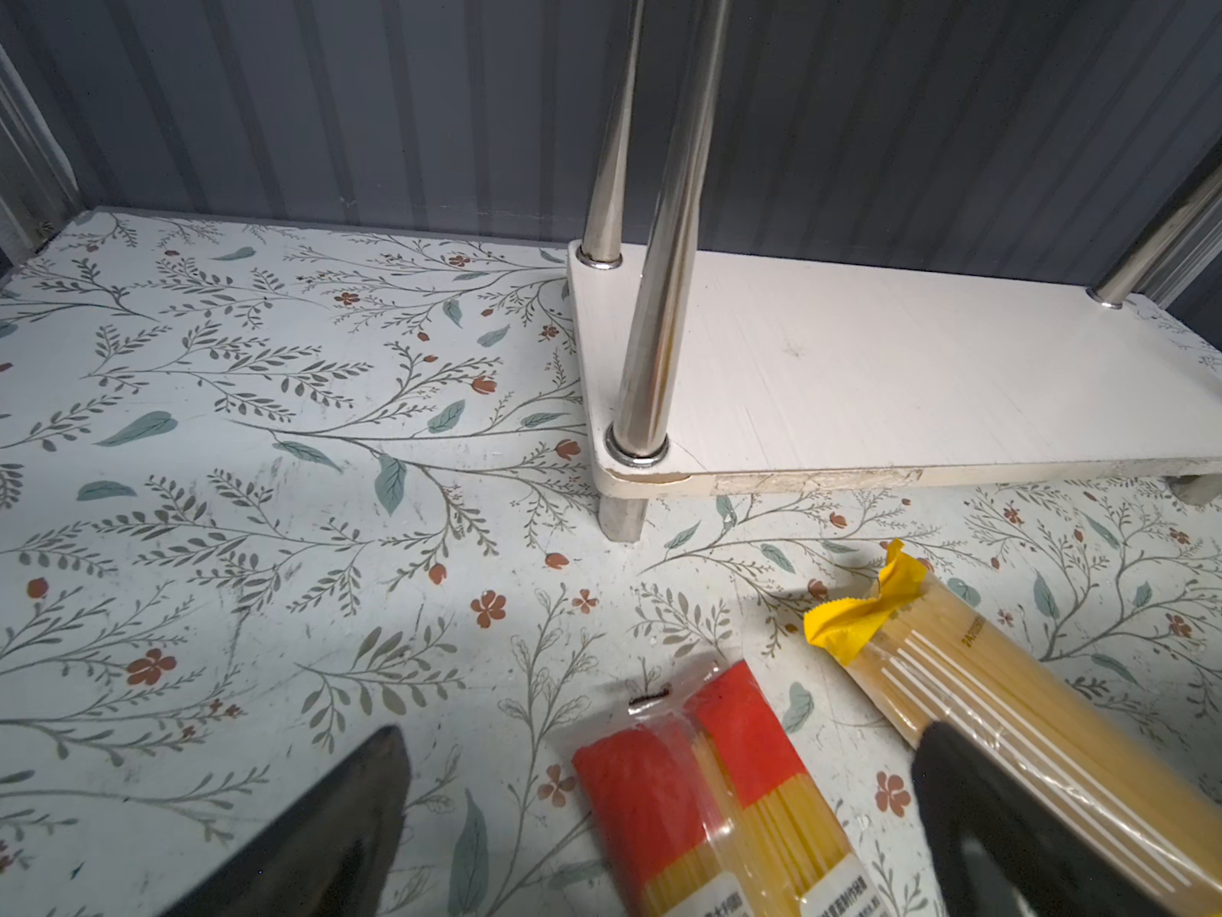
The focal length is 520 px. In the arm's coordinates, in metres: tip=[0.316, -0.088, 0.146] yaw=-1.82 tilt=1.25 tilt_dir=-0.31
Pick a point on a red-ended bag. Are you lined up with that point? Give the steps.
Red-ended bag: pixel (690, 763)
Where the gripper would land if lowered straight down: (597, 883)
Error right in the picture: about 0.030 m
Error up in the picture: about 0.029 m
Picture right, in the arm's axes = (cos(yaw), sin(yaw)) = (cos(-1.82), sin(-1.82)) = (-0.247, -0.969)
Picture up, in the arm's axes = (-sin(yaw), cos(yaw)) = (0.969, -0.247)
Move = error right * picture right + error up * picture up = 0.030 * (-0.247, -0.969) + 0.029 * (0.969, -0.247) = (0.021, -0.036) m
Goal = tip + move = (0.316, -0.088) + (0.021, -0.036) = (0.337, -0.124) m
Length of the move = sqrt(0.021^2 + (-0.036)^2) = 0.042 m
Lined up (within 0.02 m)? 0.042 >= 0.02, so no
